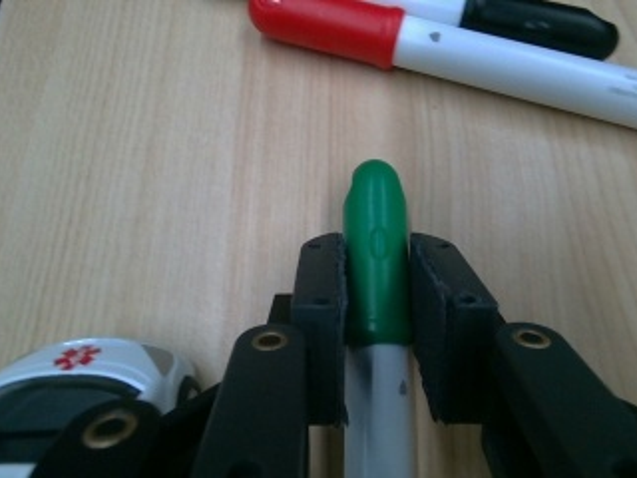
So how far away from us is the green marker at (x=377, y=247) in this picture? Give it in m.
0.089
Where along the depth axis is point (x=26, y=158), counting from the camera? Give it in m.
0.129
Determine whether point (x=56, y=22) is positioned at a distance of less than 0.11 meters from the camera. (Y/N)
N
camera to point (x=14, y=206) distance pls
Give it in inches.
4.9
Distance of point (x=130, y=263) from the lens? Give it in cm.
11.7
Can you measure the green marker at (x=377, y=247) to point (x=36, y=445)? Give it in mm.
69
